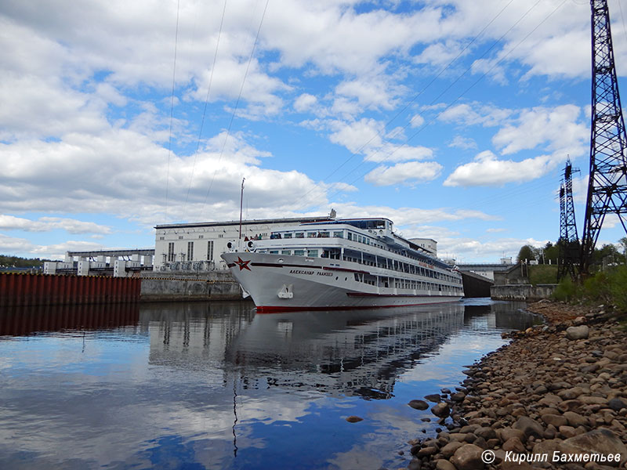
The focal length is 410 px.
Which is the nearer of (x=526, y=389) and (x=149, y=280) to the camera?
(x=526, y=389)

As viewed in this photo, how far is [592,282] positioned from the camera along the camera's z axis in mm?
31828

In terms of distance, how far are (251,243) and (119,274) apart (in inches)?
1697

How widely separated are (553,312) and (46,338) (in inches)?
1534

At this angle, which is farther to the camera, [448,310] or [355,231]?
[448,310]

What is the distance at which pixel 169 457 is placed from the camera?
6.23m

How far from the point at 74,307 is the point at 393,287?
34.8m

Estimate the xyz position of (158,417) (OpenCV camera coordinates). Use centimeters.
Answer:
(-303, 357, 797)

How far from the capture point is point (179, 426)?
24.6ft

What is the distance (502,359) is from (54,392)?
13.2m

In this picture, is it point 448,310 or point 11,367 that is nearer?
point 11,367

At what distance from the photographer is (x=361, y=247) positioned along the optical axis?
41406mm

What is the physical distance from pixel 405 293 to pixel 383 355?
39221 millimetres

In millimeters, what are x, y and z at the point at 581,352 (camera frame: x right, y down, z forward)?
(7998, 3514, 12117)

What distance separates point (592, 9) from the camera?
45.0 meters

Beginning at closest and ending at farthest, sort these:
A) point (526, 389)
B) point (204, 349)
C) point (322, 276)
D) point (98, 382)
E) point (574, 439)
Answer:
point (574, 439)
point (526, 389)
point (98, 382)
point (204, 349)
point (322, 276)

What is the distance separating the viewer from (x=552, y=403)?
737 cm

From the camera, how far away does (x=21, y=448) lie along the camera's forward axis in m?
6.41

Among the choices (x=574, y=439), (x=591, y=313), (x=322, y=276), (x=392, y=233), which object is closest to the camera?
(x=574, y=439)

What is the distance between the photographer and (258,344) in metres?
17.7

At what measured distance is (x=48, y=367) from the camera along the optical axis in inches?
477

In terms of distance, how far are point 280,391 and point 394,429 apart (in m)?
3.42

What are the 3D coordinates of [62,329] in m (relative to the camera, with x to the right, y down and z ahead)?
(-13.51, 5.08, 21.88)
